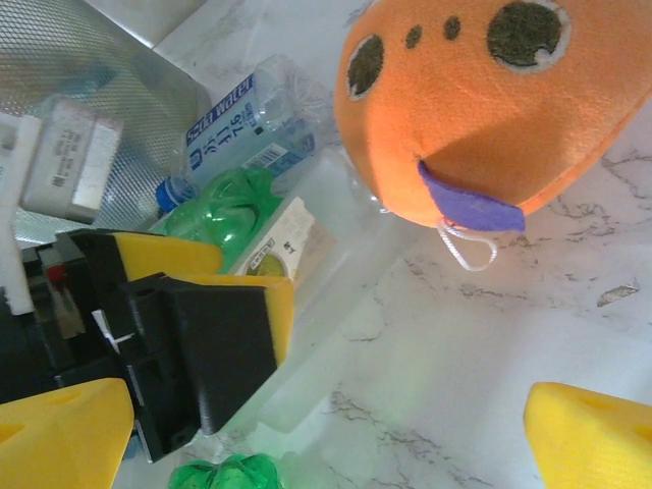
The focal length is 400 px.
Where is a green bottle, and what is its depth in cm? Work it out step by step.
Pixel: (240, 471)
Endpoints: (174, 471), (276, 471)
Size in pixels = 276 - 174 = 102 px
True size ≈ 5.6 cm
Depth = focal length · true size / size in pixels = 400 · 5.6 / 102 = 22.0 cm
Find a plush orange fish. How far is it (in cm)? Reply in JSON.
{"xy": [476, 107], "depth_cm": 12.2}
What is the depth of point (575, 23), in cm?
11.6
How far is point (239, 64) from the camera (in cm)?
39.1
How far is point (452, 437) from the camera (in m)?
0.18
